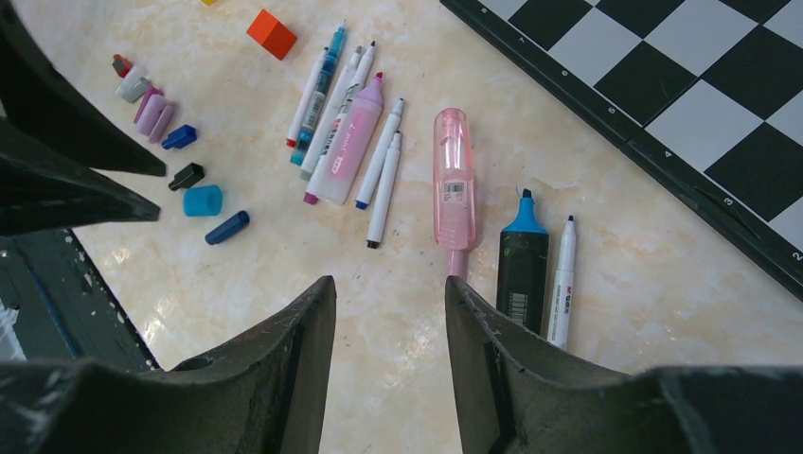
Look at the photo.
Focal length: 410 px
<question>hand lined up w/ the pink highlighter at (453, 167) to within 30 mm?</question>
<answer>Nope.</answer>
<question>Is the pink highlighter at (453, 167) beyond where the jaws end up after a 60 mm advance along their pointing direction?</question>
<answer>Yep.</answer>
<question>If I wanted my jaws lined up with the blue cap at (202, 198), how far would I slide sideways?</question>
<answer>Left by 164 mm.</answer>
